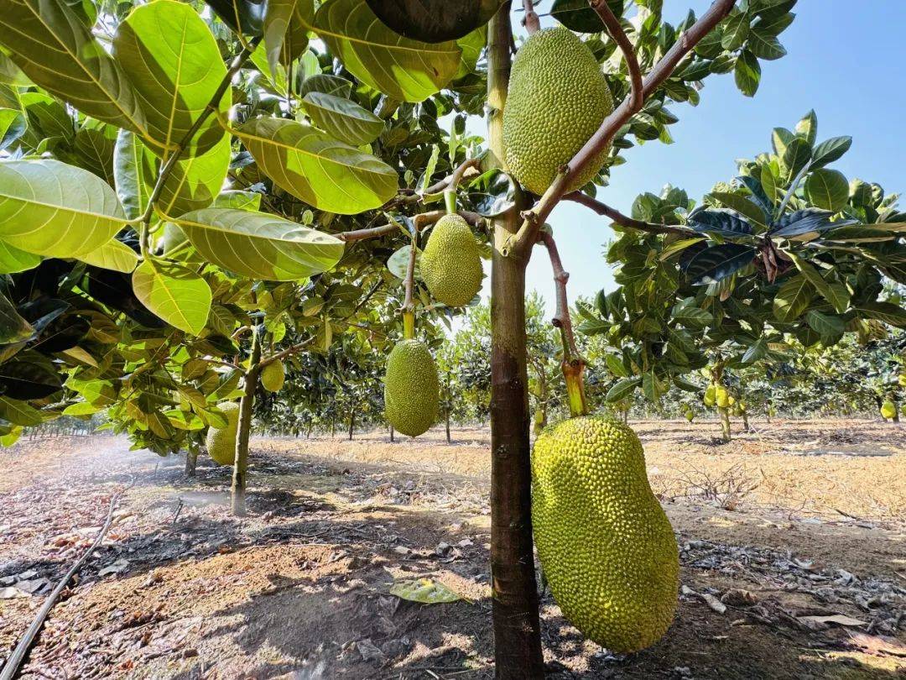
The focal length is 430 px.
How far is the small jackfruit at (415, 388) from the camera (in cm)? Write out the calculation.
Edges: (412, 339), (411, 437)
Real size ≈ 33.9 cm
Apparent size = √((412 - 411)² + (437 - 339)²) = 98 px
Distance from the camera = focal length × real size / apparent size = 430 × 33.9 / 98 = 148.7 cm
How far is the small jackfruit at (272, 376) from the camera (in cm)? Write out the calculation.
Edges: (274, 360), (274, 392)
Real size ≈ 24.5 cm
Apparent size = 392 - 360 = 32 px
Distance from the camera = focal length × real size / apparent size = 430 × 24.5 / 32 = 329.2 cm
